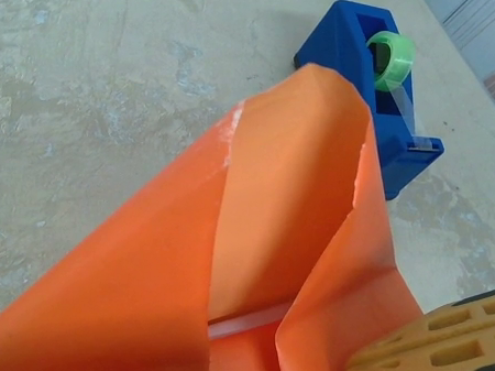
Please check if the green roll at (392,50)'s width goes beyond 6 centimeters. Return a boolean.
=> false
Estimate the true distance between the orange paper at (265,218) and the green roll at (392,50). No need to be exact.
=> approximately 31 centimeters
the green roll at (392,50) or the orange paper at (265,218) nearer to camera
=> the orange paper
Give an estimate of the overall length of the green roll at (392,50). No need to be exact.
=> approximately 4 centimeters
